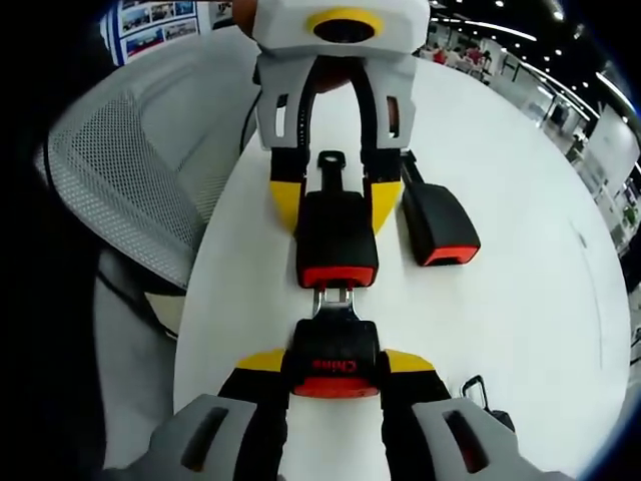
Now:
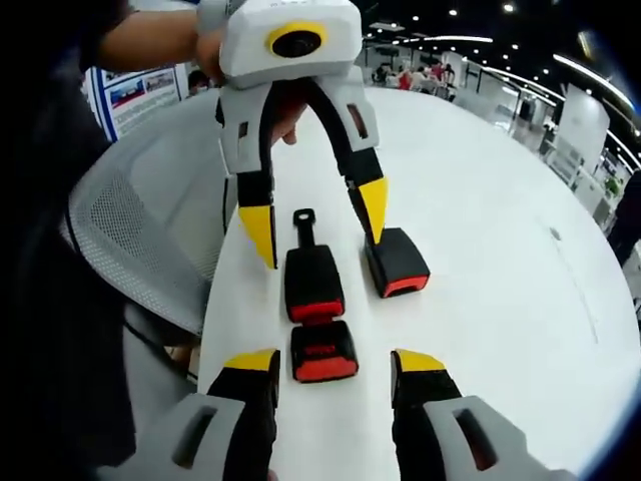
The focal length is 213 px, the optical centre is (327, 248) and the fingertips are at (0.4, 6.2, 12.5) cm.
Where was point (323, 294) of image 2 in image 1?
[348, 255]
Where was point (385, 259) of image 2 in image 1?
[431, 218]
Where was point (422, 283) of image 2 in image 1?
[469, 255]
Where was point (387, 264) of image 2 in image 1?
[433, 224]
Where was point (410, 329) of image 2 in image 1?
[444, 307]
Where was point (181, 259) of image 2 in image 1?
[182, 200]
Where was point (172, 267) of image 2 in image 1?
[170, 210]
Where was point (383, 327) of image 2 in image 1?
[416, 300]
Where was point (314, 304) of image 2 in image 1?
[336, 267]
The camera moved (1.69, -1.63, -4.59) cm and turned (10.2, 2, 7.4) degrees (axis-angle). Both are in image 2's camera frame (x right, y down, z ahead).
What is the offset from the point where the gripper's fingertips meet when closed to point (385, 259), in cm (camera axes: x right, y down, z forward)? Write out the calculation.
Same point in image 1: (431, 218)
Lens distortion: too large to triangulate
Depth ≈ 20.0 cm
Right of the camera ≈ 5.6 cm
Down from the camera ≈ 1.0 cm
Offset = (right, down, depth) − fingertips = (5.6, 1.0, 20.0) − (0.4, 6.2, 12.5) = (5.2, -5.2, 7.5) cm
If I closed now, would that point be between the fingertips? no
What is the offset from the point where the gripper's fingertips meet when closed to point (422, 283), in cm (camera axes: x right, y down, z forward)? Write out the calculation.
Same point in image 1: (469, 255)
Lens distortion: too large to triangulate
Depth ≈ 19.3 cm
Right of the camera ≈ 9.3 cm
Down from the camera ≈ 3.4 cm
Offset = (right, down, depth) − fingertips = (9.3, 3.4, 19.3) − (0.4, 6.2, 12.5) = (8.9, -2.8, 6.8) cm
If I closed now, would that point be between the fingertips? no
